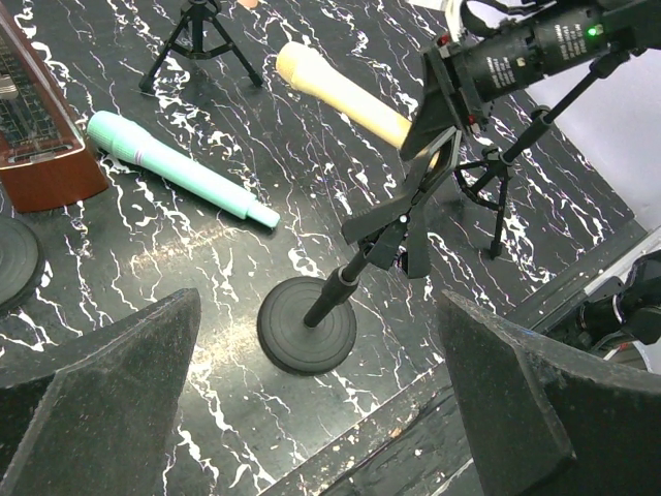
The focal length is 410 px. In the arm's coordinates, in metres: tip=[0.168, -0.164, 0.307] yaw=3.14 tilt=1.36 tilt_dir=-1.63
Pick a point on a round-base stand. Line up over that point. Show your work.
Round-base stand: pixel (304, 350)
Where the gripper would land: (239, 400)
Gap right in the picture ≈ 0.059 m
Gap up in the picture ≈ 0.049 m
Picture right, in the arm's axes = (cos(yaw), sin(yaw)) = (cos(3.14), sin(3.14)) = (-1.000, 0.002)
Picture up, in the arm's axes = (-sin(yaw), cos(yaw)) = (-0.002, -1.000)
Move = gap right · picture right + gap up · picture up = 0.059 · (-1.000, 0.002) + 0.049 · (-0.002, -1.000) = (-0.059, -0.049) m
New position = tip + move = (0.168, -0.164) + (-0.059, -0.049) = (0.109, -0.213) m
Distance to move = √((-0.059)² + (-0.049)²) = 0.077 m
Lined up to begin with (within 0.02 m)? 0.077 ≥ 0.02, so no
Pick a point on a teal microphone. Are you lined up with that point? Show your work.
Teal microphone: pixel (118, 134)
Where the gripper would land: (239, 400)
Gap right in the picture ≈ -0.164 m
Gap up in the picture ≈ 0.266 m
Picture right, in the arm's axes = (cos(yaw), sin(yaw)) = (cos(3.14), sin(3.14)) = (-1.000, 0.002)
Picture up, in the arm's axes = (-sin(yaw), cos(yaw)) = (-0.002, -1.000)
Move = gap right · picture right + gap up · picture up = -0.164 · (-1.000, 0.002) + 0.266 · (-0.002, -1.000) = (0.163, -0.266) m
New position = tip + move = (0.168, -0.164) + (0.163, -0.266) = (0.331, -0.430) m
Distance to move = √(0.163² + (-0.266)²) = 0.312 m
Lined up (within 0.02 m)? 0.312 ≥ 0.02, so no
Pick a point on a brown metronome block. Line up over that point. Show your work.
Brown metronome block: pixel (49, 165)
Where the gripper would land: (239, 400)
Gap right in the picture ≈ -0.211 m
Gap up in the picture ≈ 0.200 m
Picture right, in the arm's axes = (cos(yaw), sin(yaw)) = (cos(3.14), sin(3.14)) = (-1.000, 0.002)
Picture up, in the arm's axes = (-sin(yaw), cos(yaw)) = (-0.002, -1.000)
Move = gap right · picture right + gap up · picture up = -0.211 · (-1.000, 0.002) + 0.200 · (-0.002, -1.000) = (0.211, -0.200) m
New position = tip + move = (0.168, -0.164) + (0.211, -0.200) = (0.379, -0.364) m
Distance to move = √(0.211² + (-0.200)²) = 0.291 m
Lined up to begin with (within 0.02 m)? 0.291 ≥ 0.02, so no
